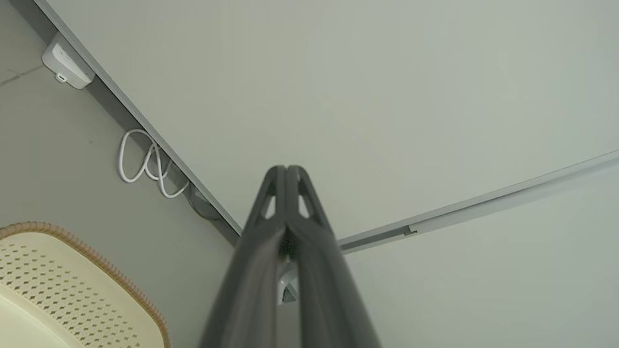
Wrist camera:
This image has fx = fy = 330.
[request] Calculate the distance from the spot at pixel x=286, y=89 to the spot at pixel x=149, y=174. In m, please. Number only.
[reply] 0.391
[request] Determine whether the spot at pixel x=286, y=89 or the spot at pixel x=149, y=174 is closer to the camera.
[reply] spot at pixel x=286, y=89
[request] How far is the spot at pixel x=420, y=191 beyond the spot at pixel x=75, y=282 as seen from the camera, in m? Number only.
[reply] 0.400
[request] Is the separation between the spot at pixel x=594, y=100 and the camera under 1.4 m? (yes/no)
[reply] yes
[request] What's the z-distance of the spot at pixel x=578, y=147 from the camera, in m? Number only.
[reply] 0.742
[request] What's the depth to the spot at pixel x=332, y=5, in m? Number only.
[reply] 0.556
